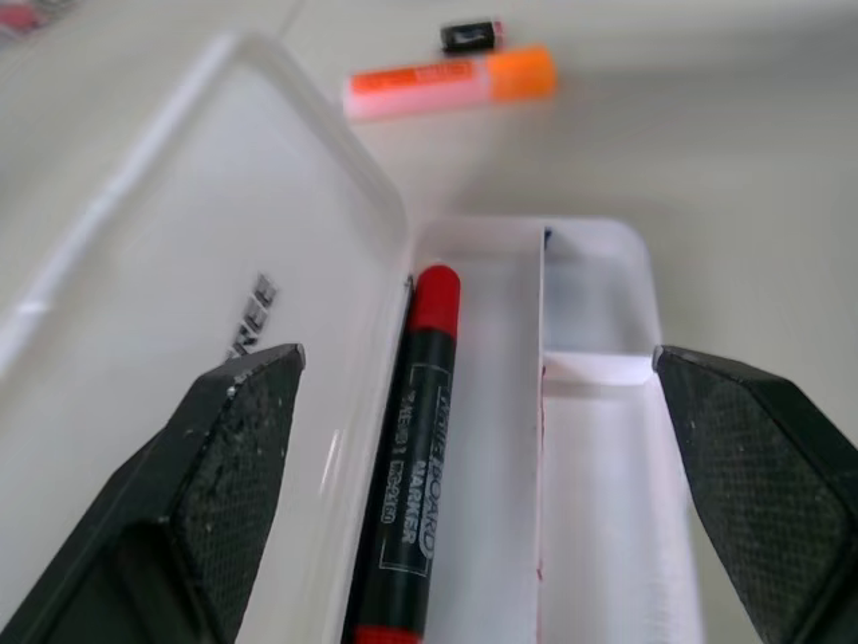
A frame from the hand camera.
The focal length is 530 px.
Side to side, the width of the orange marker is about 2.4 cm.
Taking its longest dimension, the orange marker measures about 11.2 cm.
